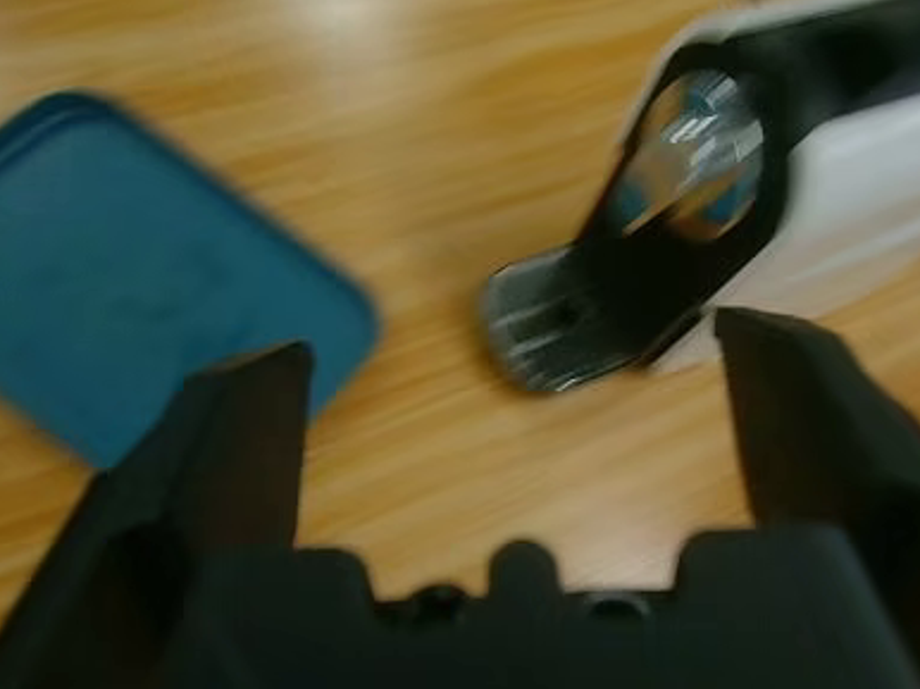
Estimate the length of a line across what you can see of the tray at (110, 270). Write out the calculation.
True size: about 16.9 cm
Edge pixels: (27, 416), (208, 174)
Size in the image = sqrt((208 - 27)^2 + (416 - 174)^2) = 302 px
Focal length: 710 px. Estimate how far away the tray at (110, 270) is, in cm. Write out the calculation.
Distance from the camera = focal length * true size / size in the image = 710 * 16.9 / 302 = 39.7 cm
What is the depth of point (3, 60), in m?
0.42
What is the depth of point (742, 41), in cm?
26.6
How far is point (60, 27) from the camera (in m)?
0.43
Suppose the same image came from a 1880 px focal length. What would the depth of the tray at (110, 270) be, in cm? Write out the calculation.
Distance from the camera = focal length * true size / size in the image = 1880 * 16.9 / 302 = 105.2 cm
